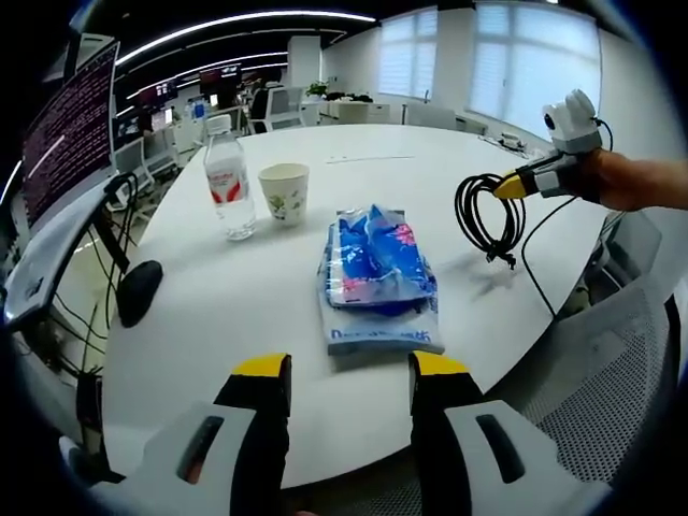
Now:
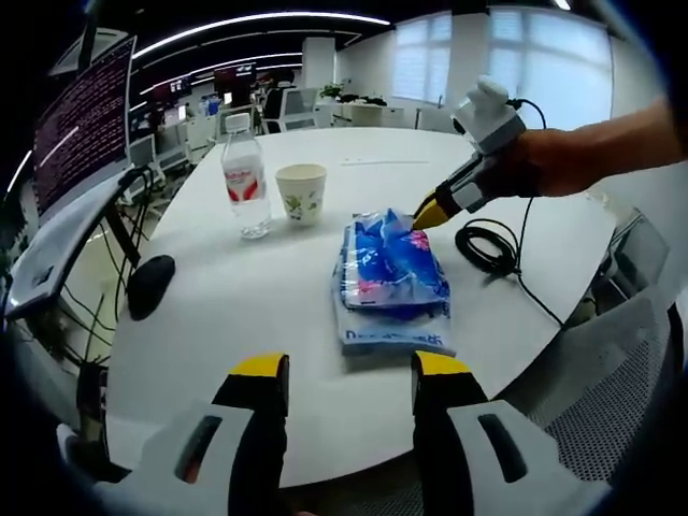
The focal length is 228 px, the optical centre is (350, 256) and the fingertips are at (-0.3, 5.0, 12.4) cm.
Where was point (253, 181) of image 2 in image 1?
[235, 182]
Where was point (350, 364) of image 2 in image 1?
[337, 364]
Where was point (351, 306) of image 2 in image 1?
[336, 304]
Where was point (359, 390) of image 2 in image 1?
[348, 390]
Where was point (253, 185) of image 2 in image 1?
[235, 186]
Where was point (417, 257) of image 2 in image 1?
[403, 252]
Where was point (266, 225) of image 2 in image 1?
[250, 226]
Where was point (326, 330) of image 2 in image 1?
[311, 330]
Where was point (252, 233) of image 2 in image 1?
[237, 235]
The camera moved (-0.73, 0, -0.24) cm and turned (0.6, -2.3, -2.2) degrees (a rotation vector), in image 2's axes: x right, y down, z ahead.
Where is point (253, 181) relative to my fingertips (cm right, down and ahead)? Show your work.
Same point in image 1: (235, 182)
Lens distortion: too large to triangulate
Estimated depth ≈ 25.7 cm
Right of the camera ≈ -12.3 cm
Down from the camera ≈ -9.5 cm
From the fingertips = (right, down, depth) - fingertips = (-12.3, -9.5, 25.7) - (-0.3, 5.0, 12.4) = (-12.0, -14.5, 13.3) cm
Between the fingers? no
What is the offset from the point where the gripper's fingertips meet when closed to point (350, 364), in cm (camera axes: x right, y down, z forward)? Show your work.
Same point in image 1: (337, 364)
Lens distortion: small
With the camera's turn undone = (337, 364) rotated by (-0.6, 2.3, 2.2) degrees = (342, 366)
Shift in x = 342 - 350 = -8 px, too small to triangulate
Estimated depth ≈ 18.2 cm
Right of the camera ≈ 0.0 cm
Down from the camera ≈ 9.4 cm
From the fingertips = (right, down, depth) - fingertips = (0.0, 9.4, 18.2) - (-0.3, 5.0, 12.4) = (0.3, 4.4, 5.8) cm
Between the fingers? no
